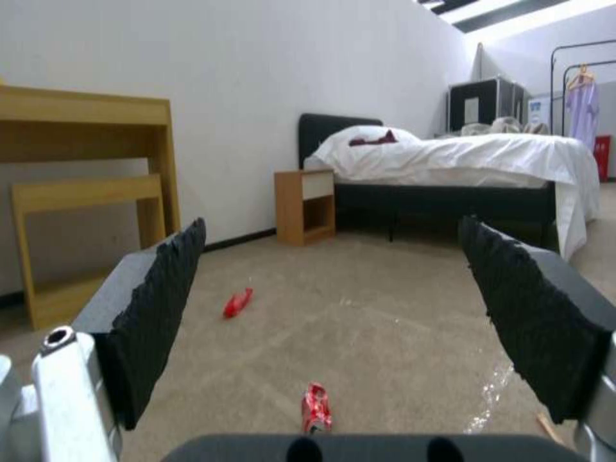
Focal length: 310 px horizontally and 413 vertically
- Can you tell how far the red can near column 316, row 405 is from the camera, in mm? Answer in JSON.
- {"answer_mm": 791}
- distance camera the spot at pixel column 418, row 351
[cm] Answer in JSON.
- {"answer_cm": 106.5}
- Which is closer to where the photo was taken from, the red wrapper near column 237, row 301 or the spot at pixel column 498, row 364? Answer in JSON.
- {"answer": "spot at pixel column 498, row 364"}
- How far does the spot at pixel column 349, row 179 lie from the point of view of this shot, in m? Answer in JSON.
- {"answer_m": 2.598}
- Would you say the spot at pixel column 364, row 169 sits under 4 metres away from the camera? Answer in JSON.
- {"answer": true}
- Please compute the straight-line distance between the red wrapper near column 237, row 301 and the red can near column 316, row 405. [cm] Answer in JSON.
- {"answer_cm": 73.9}
